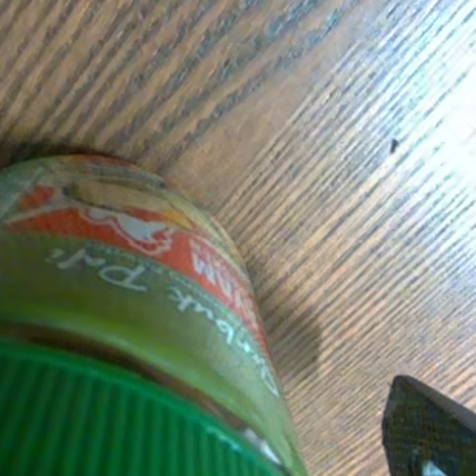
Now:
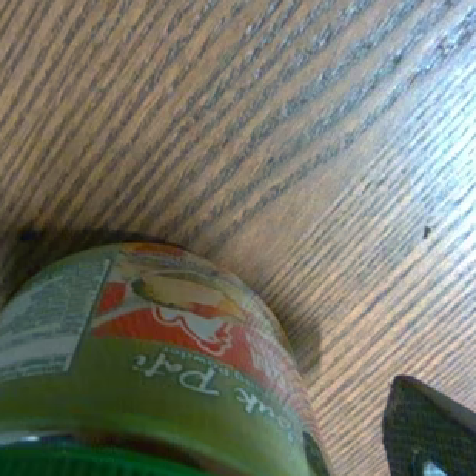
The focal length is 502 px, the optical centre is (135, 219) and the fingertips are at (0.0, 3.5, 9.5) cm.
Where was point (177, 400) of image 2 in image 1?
[94, 293]
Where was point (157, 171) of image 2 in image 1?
[102, 75]
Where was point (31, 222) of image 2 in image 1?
out of view
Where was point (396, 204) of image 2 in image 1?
[363, 113]
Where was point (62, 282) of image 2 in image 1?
out of view
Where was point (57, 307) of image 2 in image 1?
out of view
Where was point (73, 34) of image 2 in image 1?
out of view
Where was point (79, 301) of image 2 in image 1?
out of view
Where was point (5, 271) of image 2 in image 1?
out of view
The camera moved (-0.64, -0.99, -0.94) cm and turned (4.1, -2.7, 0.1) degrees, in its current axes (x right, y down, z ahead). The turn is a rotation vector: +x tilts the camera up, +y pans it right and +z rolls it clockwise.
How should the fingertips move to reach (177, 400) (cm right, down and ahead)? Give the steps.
Same point in image 1: (94, 293)
Lens distortion: small
With the camera's turn undone = (94, 293) rotated by (-4.1, 2.7, -0.1) degrees = (118, 330)
Parallax in y = 330 - 400 = -70 px
Pixels from centre = 330 - 219 = 111 px
Depth = (focal length * move down - pixels from centre * move ahead) / parallax = (502 * (-0.99) - 111 * (-0.94)) / (-70) = (-496.98 - (-104.34)) / (-70) = -392.64 / (-70) = 5.6 cm
Right of the camera = (x - centre x) * depth / focal length = (177 - 135) * 5.6 / 502 = 0.5 cm
Down from the camera = (y - centre y) * depth / focal length = (400 - 219) * 5.6 / 502 = 2.0 cm
Offset = (right, down, depth) - fingertips = (0.5, 2.0, 5.6) - (0.0, 3.5, 9.5) = (0.5, -1.5, -3.9) cm
Between the fingers? no
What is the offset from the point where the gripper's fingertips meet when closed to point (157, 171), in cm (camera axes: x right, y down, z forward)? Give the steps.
Same point in image 1: (102, 75)
Lens distortion: small
With the camera's turn undone = (102, 75) rotated by (-4.1, 2.7, -0.1) degrees = (126, 113)
Parallax in y = 113 - 171 = -58 px
Pixels from centre = 113 - 219 = -106 px
Depth = (focal length * move down - pixels from centre * move ahead) / parallax = (502 * (-0.99) - (-106) * (-0.94)) / (-58) = (-496.98 - 99.64) / (-58) = -596.62 / (-58) = 10.3 cm
Right of the camera = (x - centre x) * depth / focal length = (157 - 135) * 10.3 / 502 = 0.5 cm
Down from the camera = (y - centre y) * depth / focal length = (171 - 219) * 10.3 / 502 = -1.0 cm
Offset = (right, down, depth) - fingertips = (0.5, -1.0, 10.3) - (0.0, 3.5, 9.5) = (0.5, -4.5, 0.8) cm
Between the fingers? no
